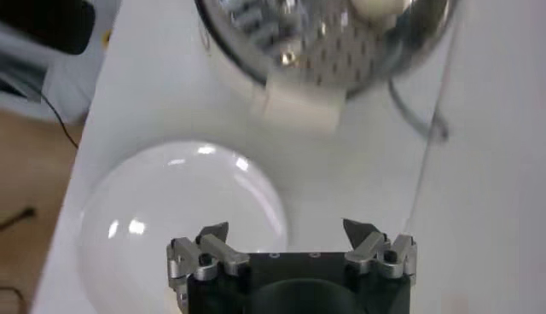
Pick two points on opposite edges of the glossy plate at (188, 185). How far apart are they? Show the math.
True size: about 29.8 cm
Opposite edges: (79, 273), (262, 174)
Size in the image = sqrt((262 - 79)^2 + (273 - 174)^2) = 208 px
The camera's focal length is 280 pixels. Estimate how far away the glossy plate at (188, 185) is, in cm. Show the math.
Depth = focal length * true size / size in the image = 280 * 29.8 / 208 = 40.1 cm
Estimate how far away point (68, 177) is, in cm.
104.4
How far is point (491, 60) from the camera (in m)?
0.488
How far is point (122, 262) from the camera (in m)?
0.422
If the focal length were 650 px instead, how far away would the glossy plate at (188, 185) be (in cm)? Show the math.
Depth = focal length * true size / size in the image = 650 * 29.8 / 208 = 93.1 cm
